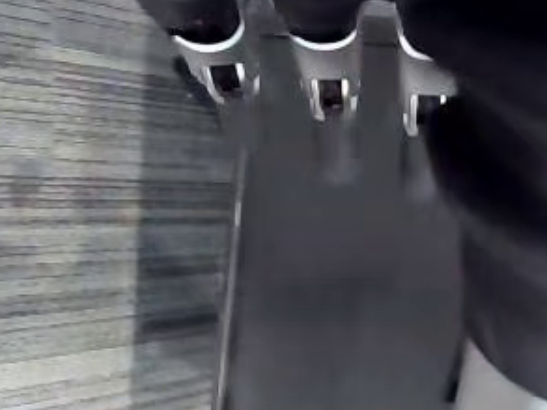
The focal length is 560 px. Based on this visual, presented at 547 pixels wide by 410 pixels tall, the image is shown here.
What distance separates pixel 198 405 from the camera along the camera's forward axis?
0.795 metres

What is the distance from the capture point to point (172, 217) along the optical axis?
2.336 ft

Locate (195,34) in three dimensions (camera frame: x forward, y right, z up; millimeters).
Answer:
(124, -15, 34)

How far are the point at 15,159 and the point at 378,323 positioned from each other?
440 millimetres

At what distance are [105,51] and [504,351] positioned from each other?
621 mm

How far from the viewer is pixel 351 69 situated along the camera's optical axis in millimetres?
156

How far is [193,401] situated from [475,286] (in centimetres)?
77.1

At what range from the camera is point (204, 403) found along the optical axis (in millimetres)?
800

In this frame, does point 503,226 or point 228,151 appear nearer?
point 503,226

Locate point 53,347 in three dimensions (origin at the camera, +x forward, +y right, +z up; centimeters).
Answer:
(69.7, -23.7, -16.2)

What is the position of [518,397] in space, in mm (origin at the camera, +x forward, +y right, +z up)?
(77, 36, -29)

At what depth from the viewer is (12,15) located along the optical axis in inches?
23.69

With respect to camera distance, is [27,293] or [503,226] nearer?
[503,226]

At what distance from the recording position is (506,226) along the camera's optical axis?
6.4 cm

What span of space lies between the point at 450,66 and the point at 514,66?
0.040 ft

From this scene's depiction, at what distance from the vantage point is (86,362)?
0.716 meters

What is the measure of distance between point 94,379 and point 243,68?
2.155ft

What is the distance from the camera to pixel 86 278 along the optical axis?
692mm

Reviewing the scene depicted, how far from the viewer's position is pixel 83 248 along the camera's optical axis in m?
0.682

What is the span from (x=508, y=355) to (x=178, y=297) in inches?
27.20
